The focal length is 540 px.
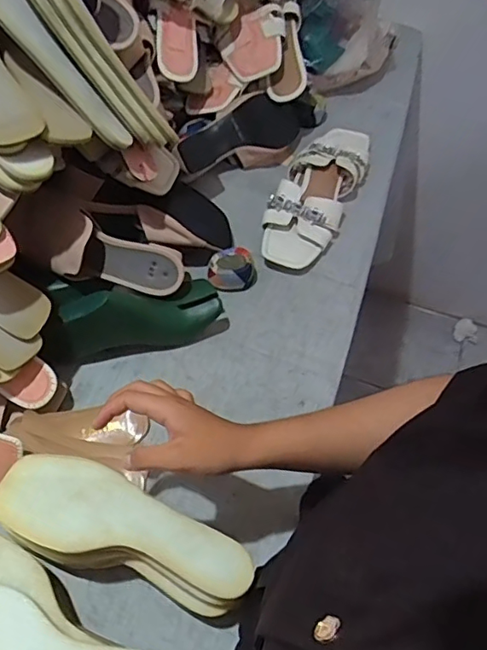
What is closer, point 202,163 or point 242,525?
point 242,525

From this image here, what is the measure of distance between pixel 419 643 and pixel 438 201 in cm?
128.0

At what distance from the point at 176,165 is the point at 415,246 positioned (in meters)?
0.925

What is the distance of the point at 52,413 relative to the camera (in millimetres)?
595

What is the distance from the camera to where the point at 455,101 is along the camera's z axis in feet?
3.745

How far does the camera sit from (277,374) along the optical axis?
2.238ft

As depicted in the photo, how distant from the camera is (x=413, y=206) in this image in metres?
1.392

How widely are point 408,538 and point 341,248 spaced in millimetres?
566

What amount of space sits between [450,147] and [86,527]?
3.617ft

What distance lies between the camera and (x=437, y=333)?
1.618 m

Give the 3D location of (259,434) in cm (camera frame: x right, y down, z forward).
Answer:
(1.2, 9.1, 44.3)

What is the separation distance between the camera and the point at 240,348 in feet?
2.299

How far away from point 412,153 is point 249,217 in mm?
611

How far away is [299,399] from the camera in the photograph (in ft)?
2.192

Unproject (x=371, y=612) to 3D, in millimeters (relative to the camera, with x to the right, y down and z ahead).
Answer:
(58, 133, 248)

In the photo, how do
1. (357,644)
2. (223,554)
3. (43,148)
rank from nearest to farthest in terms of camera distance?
(357,644), (223,554), (43,148)

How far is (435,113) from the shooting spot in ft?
3.795

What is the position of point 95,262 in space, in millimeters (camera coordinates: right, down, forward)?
(-183, -76, 653)

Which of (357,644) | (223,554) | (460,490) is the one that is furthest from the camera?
(223,554)

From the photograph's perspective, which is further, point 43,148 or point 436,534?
point 43,148

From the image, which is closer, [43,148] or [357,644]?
[357,644]

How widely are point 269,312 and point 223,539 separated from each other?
1.131ft

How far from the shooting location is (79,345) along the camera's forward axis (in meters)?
0.632
